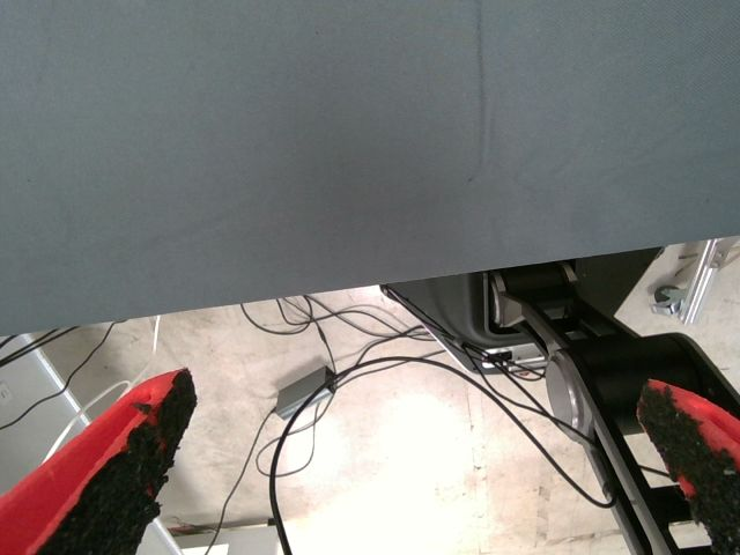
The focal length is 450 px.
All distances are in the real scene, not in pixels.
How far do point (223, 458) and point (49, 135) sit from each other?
1.571 meters

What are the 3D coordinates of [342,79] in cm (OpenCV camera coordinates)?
(-1.9, -11.1, 24.5)

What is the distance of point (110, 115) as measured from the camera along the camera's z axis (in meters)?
0.248

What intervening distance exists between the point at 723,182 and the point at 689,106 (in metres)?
0.059

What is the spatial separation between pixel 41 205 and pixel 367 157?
0.661 ft

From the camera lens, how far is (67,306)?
0.312m

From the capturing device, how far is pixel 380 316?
1301 mm

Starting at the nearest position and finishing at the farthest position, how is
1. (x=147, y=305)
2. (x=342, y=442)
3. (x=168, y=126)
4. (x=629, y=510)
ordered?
(x=168, y=126), (x=147, y=305), (x=629, y=510), (x=342, y=442)

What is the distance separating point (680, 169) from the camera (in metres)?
0.278

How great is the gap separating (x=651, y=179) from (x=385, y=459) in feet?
4.800

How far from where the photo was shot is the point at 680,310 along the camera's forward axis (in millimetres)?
1222

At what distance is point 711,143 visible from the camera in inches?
10.65

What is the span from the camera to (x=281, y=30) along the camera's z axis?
0.758ft

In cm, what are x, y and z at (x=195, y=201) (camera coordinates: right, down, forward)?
(-11.2, -5.0, 27.7)

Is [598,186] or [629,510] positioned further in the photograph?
[629,510]

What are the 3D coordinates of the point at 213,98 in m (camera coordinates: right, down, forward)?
(-0.090, -0.102, 0.247)

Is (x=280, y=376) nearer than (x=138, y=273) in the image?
No

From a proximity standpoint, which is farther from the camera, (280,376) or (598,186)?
(280,376)

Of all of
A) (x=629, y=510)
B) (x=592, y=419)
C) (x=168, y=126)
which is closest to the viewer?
(x=168, y=126)

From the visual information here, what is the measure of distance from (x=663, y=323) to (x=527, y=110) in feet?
4.310

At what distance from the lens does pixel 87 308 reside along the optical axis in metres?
0.314

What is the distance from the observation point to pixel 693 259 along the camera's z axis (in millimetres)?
1201

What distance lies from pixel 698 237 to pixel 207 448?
1.628 meters
